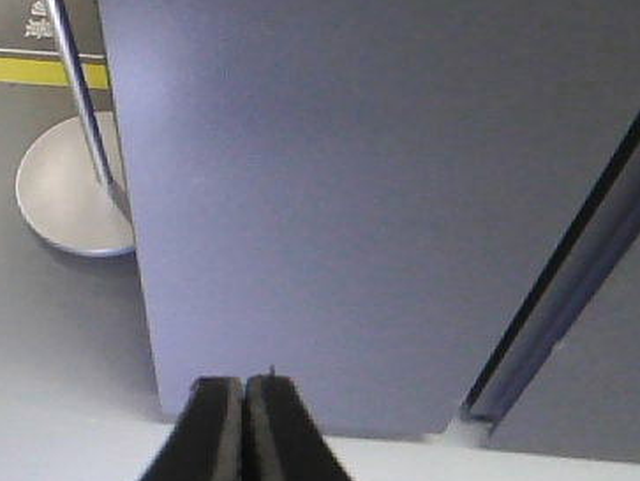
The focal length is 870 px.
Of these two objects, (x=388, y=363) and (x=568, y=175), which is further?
(x=388, y=363)

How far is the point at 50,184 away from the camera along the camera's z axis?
131.5cm

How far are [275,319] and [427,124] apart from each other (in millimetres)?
324

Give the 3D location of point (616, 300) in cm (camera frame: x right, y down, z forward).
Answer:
(26.8, 5.5, 83.0)

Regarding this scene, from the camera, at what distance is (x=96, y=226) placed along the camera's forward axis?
1.28m

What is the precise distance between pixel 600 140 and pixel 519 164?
5.9 centimetres

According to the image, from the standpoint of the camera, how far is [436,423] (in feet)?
3.60

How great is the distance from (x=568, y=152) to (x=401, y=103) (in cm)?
13.6

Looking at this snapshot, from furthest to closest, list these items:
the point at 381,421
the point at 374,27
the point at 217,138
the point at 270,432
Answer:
the point at 381,421 → the point at 217,138 → the point at 374,27 → the point at 270,432

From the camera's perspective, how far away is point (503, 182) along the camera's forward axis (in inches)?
27.31

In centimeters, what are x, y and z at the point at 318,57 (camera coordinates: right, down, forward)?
(-0.1, -12.3, 58.4)

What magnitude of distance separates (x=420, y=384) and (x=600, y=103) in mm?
474

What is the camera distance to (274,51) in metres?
0.58

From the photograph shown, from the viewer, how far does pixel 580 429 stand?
109.6cm

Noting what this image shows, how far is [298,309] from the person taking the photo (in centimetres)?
86.6

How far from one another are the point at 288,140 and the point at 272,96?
0.05m

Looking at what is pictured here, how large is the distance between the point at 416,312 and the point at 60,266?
0.63 m

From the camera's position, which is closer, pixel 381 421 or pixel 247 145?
pixel 247 145

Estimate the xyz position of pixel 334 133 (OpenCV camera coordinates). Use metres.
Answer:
(0.010, -0.080, 0.647)

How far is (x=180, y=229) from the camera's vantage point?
2.478ft

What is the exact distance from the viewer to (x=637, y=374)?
3.140ft

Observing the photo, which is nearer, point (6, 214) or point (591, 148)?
point (591, 148)

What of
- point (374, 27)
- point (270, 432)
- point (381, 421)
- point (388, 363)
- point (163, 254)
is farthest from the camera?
point (381, 421)
